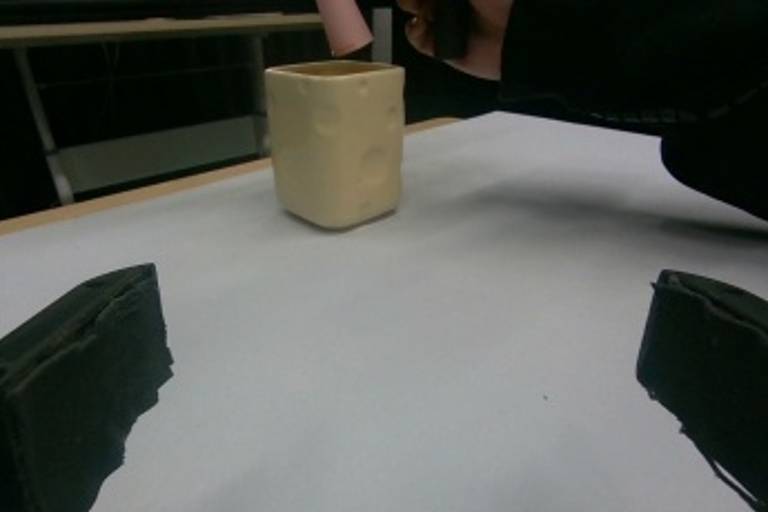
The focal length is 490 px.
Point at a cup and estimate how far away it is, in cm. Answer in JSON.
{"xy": [335, 99], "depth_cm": 32.0}
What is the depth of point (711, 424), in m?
0.078
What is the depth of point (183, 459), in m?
0.188
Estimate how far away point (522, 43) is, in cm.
31.3
